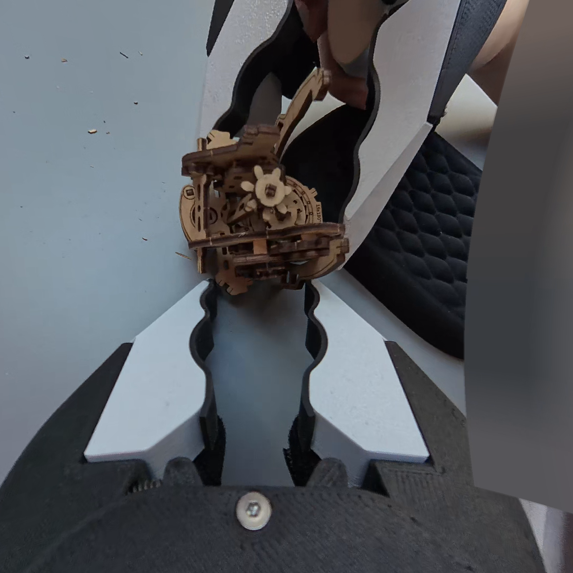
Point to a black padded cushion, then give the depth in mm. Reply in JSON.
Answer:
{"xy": [424, 259], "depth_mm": 176}

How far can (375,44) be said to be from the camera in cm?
12.0

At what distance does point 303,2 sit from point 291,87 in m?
0.033

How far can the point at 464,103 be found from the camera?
281 millimetres

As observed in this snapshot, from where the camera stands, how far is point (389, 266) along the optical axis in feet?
0.550

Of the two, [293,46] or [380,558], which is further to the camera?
[293,46]

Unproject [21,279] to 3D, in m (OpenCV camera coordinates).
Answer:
(-0.125, -0.002, 0.128)

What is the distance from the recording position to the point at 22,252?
133 millimetres

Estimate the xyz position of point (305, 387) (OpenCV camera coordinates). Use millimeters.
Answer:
(5, 27, 77)

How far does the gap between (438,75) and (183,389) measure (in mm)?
137

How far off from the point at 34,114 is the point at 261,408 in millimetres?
206

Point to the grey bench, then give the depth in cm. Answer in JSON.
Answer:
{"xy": [26, 220], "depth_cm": 13.9}

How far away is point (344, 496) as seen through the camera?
0.050m

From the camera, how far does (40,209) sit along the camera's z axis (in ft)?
0.470

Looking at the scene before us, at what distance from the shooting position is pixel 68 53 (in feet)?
0.607

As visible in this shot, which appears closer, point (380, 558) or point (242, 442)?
point (380, 558)

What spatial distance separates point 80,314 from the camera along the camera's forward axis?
130mm

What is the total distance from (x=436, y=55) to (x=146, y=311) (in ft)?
0.510

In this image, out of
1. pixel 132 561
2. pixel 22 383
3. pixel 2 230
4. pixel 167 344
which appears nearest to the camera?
pixel 132 561
